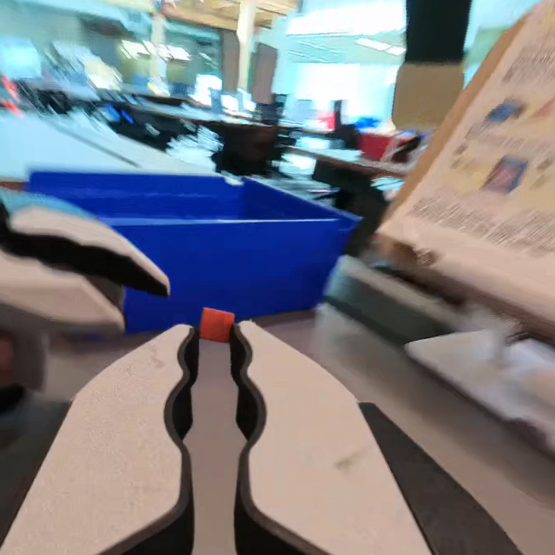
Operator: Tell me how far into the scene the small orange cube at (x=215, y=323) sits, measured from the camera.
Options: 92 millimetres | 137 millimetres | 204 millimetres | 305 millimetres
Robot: 137 millimetres
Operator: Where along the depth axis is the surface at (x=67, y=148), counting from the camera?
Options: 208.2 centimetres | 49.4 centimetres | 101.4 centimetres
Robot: 101.4 centimetres
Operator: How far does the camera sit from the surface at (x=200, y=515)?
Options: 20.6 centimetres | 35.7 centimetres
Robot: 20.6 centimetres
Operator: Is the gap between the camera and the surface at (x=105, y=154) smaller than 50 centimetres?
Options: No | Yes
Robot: No
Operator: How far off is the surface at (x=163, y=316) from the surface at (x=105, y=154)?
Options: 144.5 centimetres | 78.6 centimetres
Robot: 78.6 centimetres
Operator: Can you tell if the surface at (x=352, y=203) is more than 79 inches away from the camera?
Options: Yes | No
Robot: Yes
